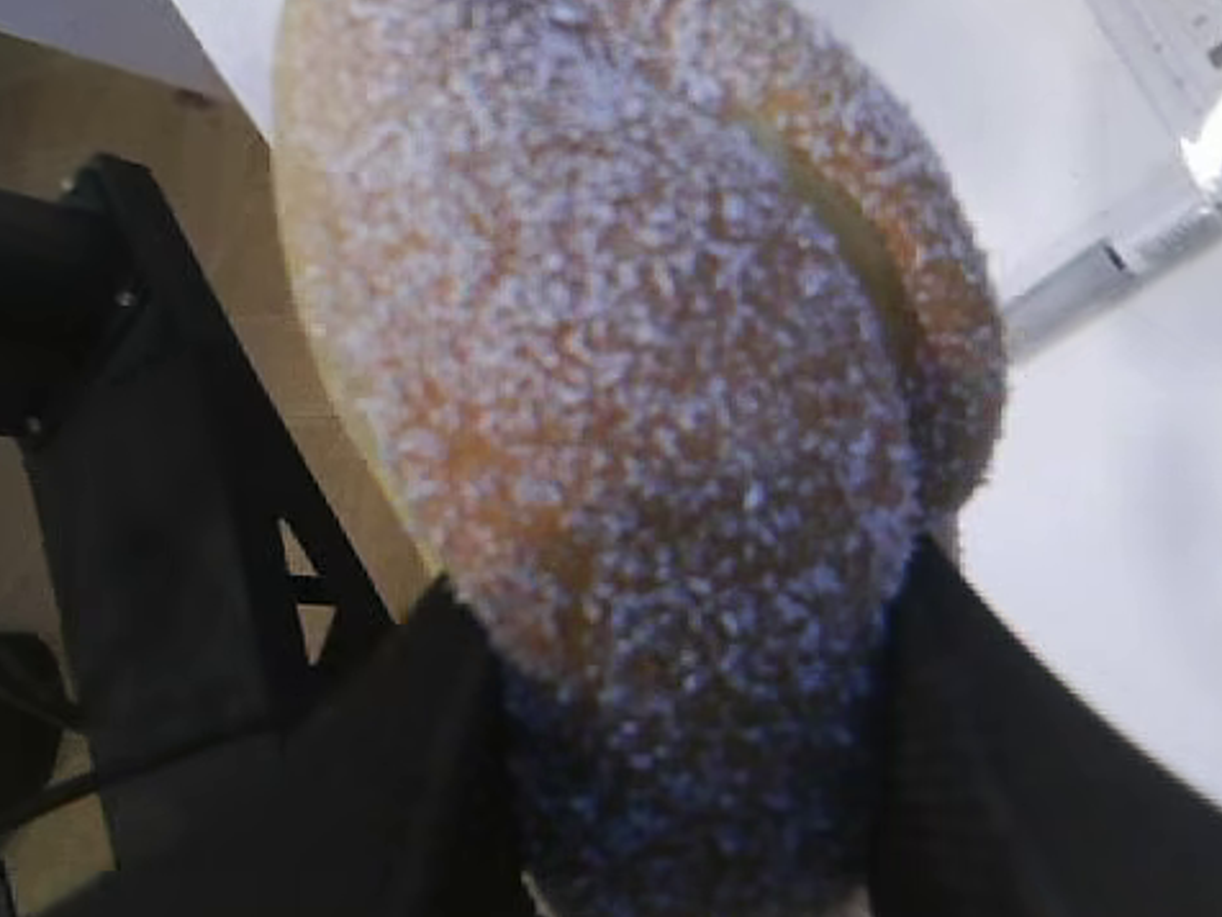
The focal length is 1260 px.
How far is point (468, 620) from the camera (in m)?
0.10
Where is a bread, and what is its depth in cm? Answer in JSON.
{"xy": [640, 278], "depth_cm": 8.5}
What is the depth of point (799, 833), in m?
0.09
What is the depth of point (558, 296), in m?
0.09
